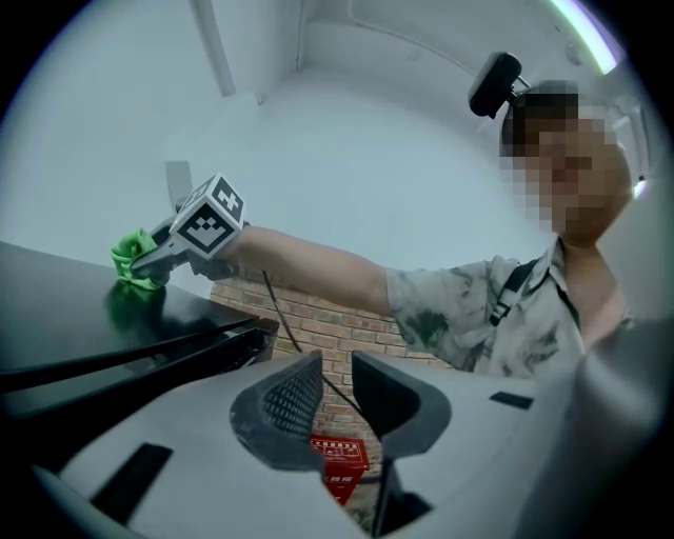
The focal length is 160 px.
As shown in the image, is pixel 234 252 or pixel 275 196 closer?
pixel 234 252

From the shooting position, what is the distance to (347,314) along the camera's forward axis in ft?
2.441

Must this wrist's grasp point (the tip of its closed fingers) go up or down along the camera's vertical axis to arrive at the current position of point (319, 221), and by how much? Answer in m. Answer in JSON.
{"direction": "up", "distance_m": 0.248}

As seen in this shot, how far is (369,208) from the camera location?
654 millimetres

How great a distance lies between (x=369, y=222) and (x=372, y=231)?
3.9 cm

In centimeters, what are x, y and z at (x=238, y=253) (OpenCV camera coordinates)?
(-15.8, -2.8, 23.2)

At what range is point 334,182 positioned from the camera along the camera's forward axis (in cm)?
64.8

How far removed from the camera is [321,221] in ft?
2.011

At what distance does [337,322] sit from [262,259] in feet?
1.877

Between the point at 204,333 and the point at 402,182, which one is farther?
the point at 402,182

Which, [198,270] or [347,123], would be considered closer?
[198,270]

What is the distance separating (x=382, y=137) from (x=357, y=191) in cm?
46.6

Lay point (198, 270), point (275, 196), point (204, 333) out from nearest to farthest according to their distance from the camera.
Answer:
point (204, 333)
point (198, 270)
point (275, 196)

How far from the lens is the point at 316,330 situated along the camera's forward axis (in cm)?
71.6

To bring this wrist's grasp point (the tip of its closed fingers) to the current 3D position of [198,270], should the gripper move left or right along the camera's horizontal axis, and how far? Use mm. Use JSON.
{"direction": "left", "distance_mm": 231}

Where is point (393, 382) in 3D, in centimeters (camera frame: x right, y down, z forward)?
(2.8, 5.5, 6.6)

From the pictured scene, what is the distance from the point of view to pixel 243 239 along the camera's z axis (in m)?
0.220

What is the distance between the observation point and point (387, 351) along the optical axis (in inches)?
29.23

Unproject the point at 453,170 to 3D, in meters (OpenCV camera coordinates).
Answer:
(0.767, -0.666, 0.805)

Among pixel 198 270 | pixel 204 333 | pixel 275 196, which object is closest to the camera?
pixel 204 333

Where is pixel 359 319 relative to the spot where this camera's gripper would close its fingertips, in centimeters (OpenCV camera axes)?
(10.3, 18.3, 63.8)

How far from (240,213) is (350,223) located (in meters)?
0.485

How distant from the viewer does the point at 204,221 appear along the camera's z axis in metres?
0.155

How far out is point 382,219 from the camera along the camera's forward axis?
0.658m

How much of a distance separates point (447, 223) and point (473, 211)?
310 millimetres

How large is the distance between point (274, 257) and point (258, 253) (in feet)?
0.089

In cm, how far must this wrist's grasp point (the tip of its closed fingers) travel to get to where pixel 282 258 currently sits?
17.3
